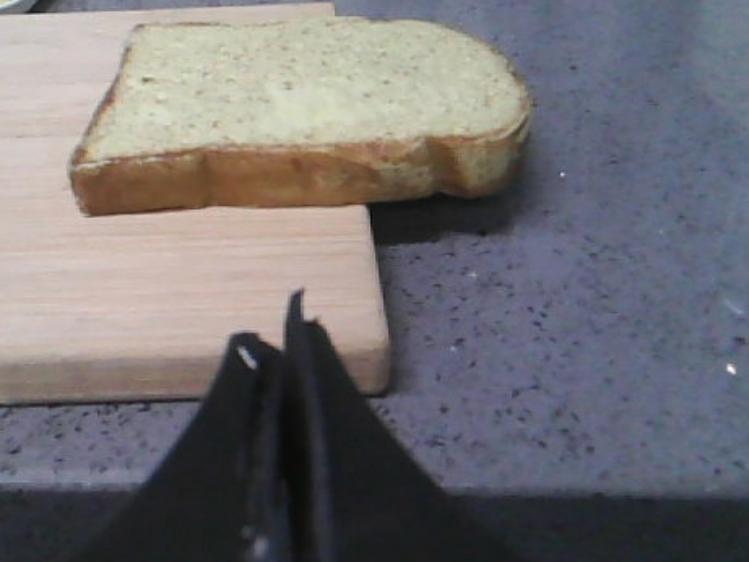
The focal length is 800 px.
forward reach from the jaw tips to the bread: 15.0 cm
